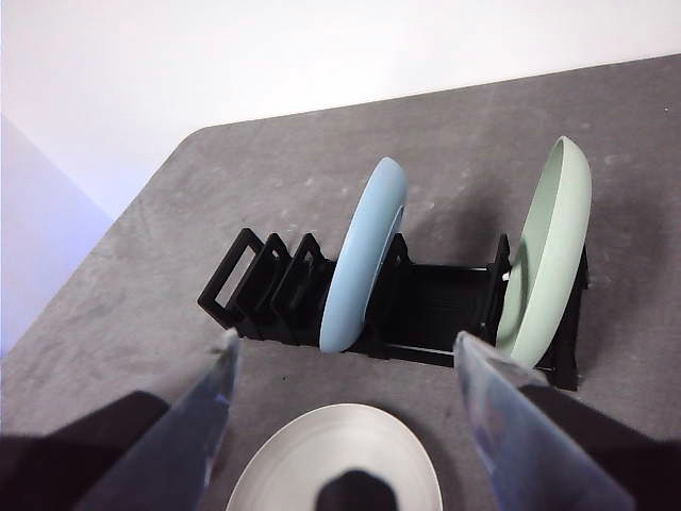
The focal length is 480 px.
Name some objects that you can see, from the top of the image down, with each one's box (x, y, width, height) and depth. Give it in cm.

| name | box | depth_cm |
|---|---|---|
| light green plate | [497, 136, 95, 230] | 29.4 |
| white plate | [319, 158, 89, 194] | 37.9 |
| black dish rack | [198, 228, 390, 162] | 51.2 |
| white plate | [227, 403, 216, 108] | 45.1 |

